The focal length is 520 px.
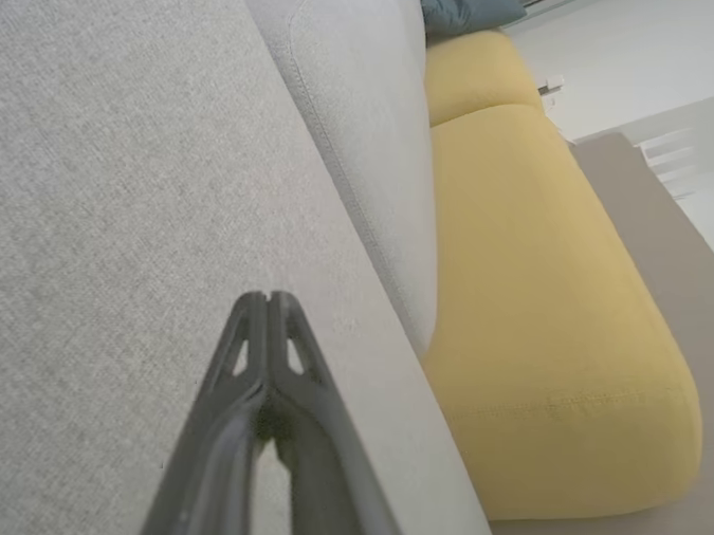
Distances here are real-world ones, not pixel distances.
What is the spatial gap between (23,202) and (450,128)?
1.625 meters

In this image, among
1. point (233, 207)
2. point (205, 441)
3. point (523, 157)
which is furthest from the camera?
point (523, 157)

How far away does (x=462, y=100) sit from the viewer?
5.754ft

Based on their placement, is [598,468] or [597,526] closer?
[598,468]

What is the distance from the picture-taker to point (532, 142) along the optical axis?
55.09 inches

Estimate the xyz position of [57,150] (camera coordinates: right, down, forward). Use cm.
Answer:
(-9.7, -3.8, 15.5)

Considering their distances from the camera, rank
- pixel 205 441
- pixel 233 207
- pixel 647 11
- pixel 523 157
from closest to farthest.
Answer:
pixel 205 441 < pixel 233 207 < pixel 523 157 < pixel 647 11

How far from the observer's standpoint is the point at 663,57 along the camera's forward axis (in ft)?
7.165

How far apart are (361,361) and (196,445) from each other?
28.8 centimetres

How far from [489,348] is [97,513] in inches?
31.18

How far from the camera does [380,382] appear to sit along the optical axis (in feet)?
1.242

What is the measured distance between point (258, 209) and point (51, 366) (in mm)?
152

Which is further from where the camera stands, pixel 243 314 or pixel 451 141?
pixel 451 141

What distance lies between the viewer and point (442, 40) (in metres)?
2.368

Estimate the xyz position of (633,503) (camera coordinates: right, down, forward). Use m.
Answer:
(0.422, 0.366, 0.872)

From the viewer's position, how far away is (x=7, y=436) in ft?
0.397

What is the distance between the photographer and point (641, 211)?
1511mm

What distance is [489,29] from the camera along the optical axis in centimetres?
234.0

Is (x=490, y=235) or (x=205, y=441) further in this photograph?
(x=490, y=235)

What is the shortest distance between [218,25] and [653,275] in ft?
4.206

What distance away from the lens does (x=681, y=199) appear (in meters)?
1.926

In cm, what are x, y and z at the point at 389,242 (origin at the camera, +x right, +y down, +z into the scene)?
(4.1, -3.3, 71.4)

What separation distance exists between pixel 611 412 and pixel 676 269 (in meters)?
0.688
